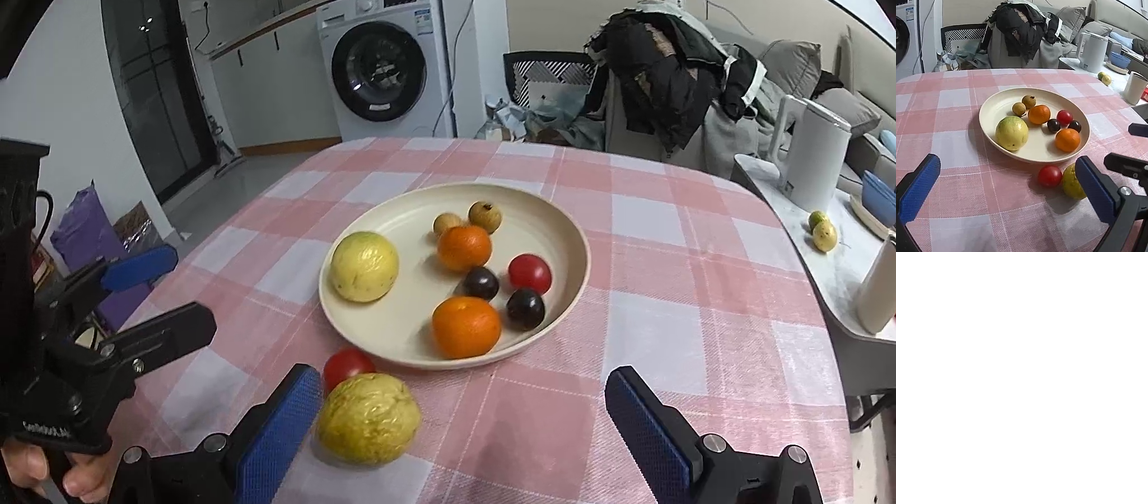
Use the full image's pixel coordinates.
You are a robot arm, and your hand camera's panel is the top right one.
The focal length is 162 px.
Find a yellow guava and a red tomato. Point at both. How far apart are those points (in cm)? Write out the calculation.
Yellow guava: at (1011, 132), depth ≈ 25.8 cm
Red tomato: at (1049, 175), depth ≈ 22.2 cm
Difference across the image ≈ 8.4 cm
Depth difference = 25.8 − 22.2 = 3.6 cm
Distance = √(difference across the image² + depth difference²) = √(8.4² + 3.6²) = 9.1 cm
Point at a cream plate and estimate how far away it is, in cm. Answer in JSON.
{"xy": [991, 104], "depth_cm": 37.0}
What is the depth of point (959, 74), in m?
0.541
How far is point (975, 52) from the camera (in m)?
2.116
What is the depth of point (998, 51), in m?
1.405
